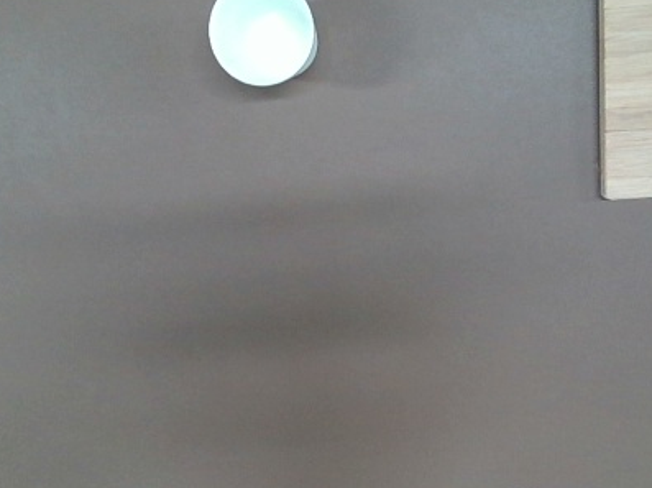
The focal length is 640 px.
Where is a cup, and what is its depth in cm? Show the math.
Position in the image: (263, 30)
Opposite edges: (213, 46), (311, 14)
Size in pixels = √((311 − 213)² + (46 − 14)²) = 103 px
Physical size ≈ 7.6 cm
Depth = focal length × physical size / size in pixels = 640 × 7.6 / 103 = 47.2 cm
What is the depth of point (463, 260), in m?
0.558
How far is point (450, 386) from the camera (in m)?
0.587
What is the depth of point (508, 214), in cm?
54.4
